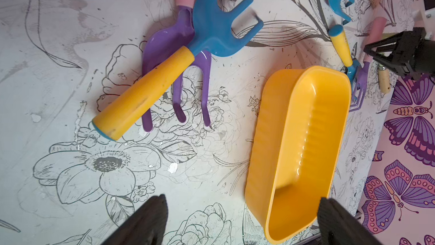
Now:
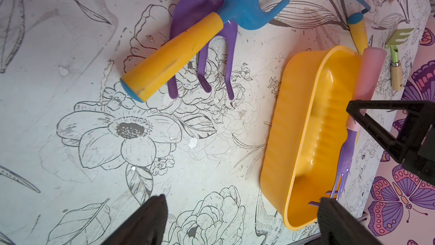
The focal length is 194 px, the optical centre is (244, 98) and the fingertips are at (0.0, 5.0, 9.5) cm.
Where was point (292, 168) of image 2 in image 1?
[271, 184]
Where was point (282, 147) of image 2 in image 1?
[262, 164]
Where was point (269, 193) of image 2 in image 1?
[253, 207]
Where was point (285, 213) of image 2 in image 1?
[266, 228]
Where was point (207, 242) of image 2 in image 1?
out of view
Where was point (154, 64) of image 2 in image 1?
[124, 104]
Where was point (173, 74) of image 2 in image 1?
[147, 108]
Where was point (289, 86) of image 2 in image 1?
[267, 105]
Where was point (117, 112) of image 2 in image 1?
[93, 149]
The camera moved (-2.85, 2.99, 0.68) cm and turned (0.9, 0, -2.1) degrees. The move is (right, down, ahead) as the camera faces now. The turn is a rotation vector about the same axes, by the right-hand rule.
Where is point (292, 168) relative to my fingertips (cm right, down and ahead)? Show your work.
In image 1: (271, 184)
Lens distortion: small
Corrected for the turn = (271, 184) rotated by (-0.9, 0, 2.1) degrees = (268, 189)
Disparity in x = 268 − 292 = -24 px
Pixels from centre = 268 − 244 = 24 px
Depth = (focal length × move right − pixels from centre × move ahead) / disparity = (194 × (-2.85) − 24 × 0.68) / (-24) = (-552.9 − 16.32) / (-24) = -569.22 / (-24) = 23.7 cm
Right of the camera ≈ 5.9 cm
Down from the camera ≈ 7.9 cm
Offset = (right, down, depth) − fingertips = (5.9, 7.9, 23.7) − (0.0, 5.0, 9.5) = (5.9, 2.9, 14.2) cm
Would closing now pinch that exact spot? no
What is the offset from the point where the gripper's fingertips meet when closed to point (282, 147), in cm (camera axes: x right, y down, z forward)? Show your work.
In image 1: (262, 164)
Lens distortion: small
Corrected for the turn = (262, 164) rotated by (-0.9, 0, 2.1) degrees = (260, 168)
Disparity in x = 260 − 282 = -22 px
Pixels from centre = 260 − 244 = 16 px
Depth = (focal length × move right − pixels from centre × move ahead) / disparity = (194 × (-2.85) − 16 × 0.68) / (-22) = (-552.9 − 10.88) / (-22) = -563.78 / (-22) = 25.6 cm
Right of the camera ≈ 5.0 cm
Down from the camera ≈ 6.0 cm
Offset = (right, down, depth) − fingertips = (5.0, 6.0, 25.6) − (0.0, 5.0, 9.5) = (5.0, 1.0, 16.1) cm
Would closing now pinch that exact spot? no
